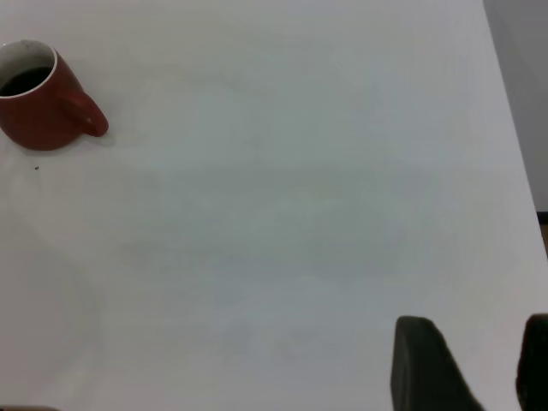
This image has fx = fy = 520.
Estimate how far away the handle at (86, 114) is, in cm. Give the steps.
Actual span: about 5.9 cm
Opposite edges: (68, 89), (102, 135)
Span in pixels = sqrt((102 - 68)^2 + (135 - 89)^2) = 57 px
Depth = focal length * actual span / span in pixels = 520 * 5.9 / 57 = 53.8 cm
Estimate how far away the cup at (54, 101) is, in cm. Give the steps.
Actual span: about 10.8 cm
Opposite edges: (54, 49), (54, 148)
Span in pixels = 148 - 49 = 99 px
Depth = focal length * actual span / span in pixels = 520 * 10.8 / 99 = 56.7 cm
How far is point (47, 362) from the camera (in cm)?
46.8
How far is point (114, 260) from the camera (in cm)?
51.5
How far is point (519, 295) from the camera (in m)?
0.492
